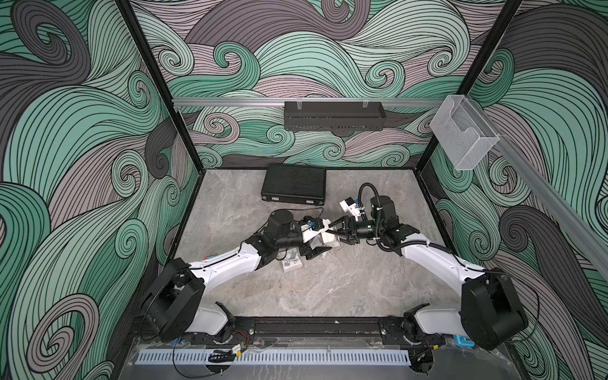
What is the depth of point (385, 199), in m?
0.68
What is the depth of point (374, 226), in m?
0.71
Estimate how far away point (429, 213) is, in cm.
105.8
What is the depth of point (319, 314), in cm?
78.8
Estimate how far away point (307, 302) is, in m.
0.81
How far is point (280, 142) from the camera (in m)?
1.16
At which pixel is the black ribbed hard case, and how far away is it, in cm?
(313, 179), 115.0 cm
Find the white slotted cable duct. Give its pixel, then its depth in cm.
(269, 357), 70.8 cm
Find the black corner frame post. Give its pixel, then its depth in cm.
(198, 166), 123.7 cm
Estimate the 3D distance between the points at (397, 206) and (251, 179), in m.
0.73
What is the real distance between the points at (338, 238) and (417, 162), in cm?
77.6
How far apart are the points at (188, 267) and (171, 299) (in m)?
0.07
